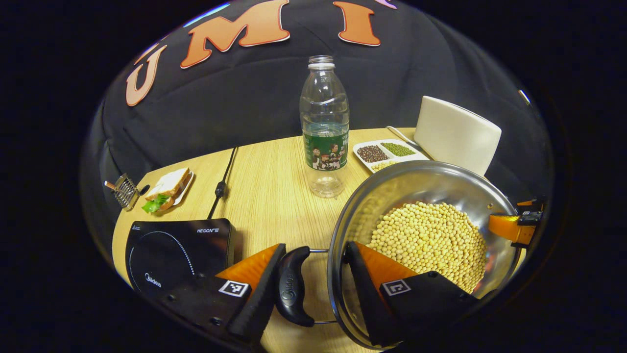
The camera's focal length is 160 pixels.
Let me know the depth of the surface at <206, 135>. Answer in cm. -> roughly 40cm
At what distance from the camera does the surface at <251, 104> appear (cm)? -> roughly 36cm
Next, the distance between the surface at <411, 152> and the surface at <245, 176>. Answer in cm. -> roughly 38cm
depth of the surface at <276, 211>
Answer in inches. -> roughly 9in
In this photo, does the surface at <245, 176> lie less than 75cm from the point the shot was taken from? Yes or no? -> yes
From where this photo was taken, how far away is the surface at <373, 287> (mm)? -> roughly 66mm
